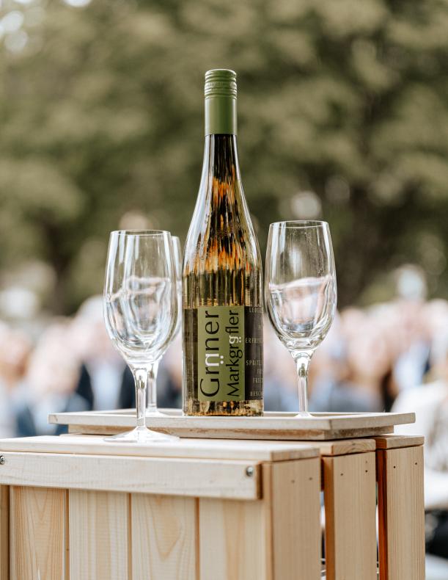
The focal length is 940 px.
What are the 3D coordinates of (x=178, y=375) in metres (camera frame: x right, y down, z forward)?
(-0.20, 0.37, 4.07)

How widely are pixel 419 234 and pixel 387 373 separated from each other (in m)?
4.98

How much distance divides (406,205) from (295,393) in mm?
5080

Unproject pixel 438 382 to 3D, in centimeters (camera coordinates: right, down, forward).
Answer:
(82, 35, 360)

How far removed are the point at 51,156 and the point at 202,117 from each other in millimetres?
1467

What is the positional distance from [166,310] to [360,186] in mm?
8098

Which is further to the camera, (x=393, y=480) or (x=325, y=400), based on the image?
(x=325, y=400)

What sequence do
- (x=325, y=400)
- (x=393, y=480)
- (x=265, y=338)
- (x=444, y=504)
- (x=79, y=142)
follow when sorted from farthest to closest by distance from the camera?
(x=79, y=142)
(x=265, y=338)
(x=325, y=400)
(x=444, y=504)
(x=393, y=480)

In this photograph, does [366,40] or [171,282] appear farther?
[366,40]

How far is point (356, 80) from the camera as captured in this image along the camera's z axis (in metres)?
8.81

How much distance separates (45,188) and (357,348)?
5.28m

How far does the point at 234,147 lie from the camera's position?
3.56ft

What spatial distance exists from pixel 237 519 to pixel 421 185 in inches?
319

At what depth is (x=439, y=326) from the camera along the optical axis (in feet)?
14.5

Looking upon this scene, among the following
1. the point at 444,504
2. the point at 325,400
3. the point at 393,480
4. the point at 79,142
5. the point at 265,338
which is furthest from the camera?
the point at 79,142

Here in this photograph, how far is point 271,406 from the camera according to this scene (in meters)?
4.15

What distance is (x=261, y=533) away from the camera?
82 cm

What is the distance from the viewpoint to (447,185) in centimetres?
834

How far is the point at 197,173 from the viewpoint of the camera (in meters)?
8.76

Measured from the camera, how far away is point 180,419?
0.99 metres

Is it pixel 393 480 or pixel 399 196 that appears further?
pixel 399 196

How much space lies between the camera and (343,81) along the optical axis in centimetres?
880

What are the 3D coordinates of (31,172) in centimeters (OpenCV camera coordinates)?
(-178, -109, 872)
